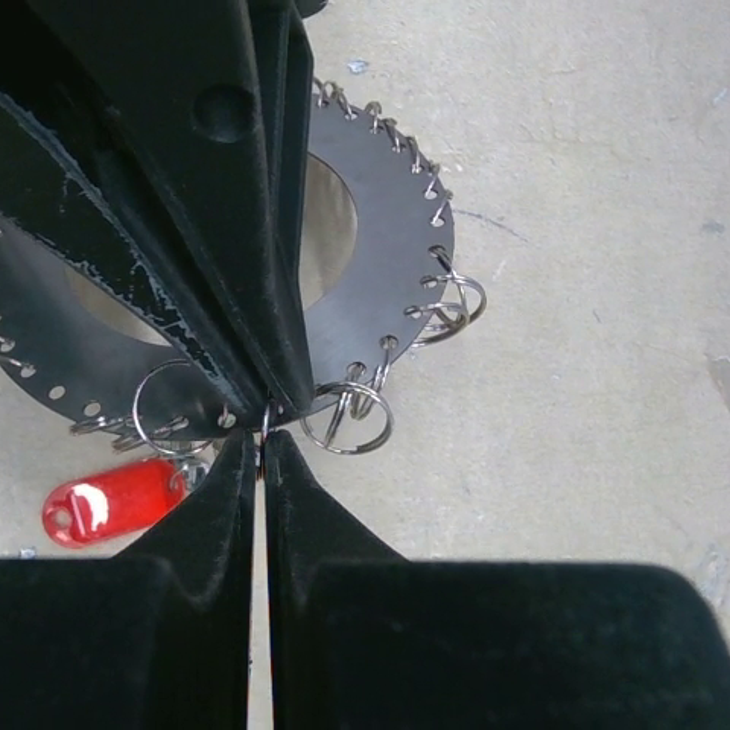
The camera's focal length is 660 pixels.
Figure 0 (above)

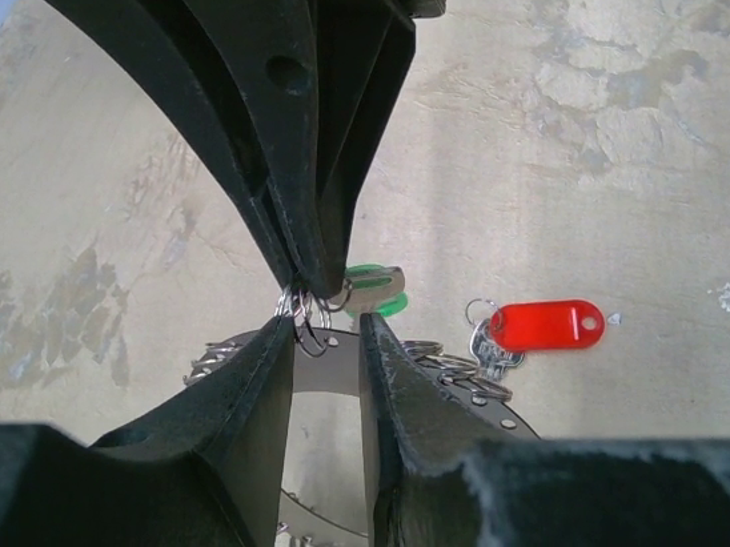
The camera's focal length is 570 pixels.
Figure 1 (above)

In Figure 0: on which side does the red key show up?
left

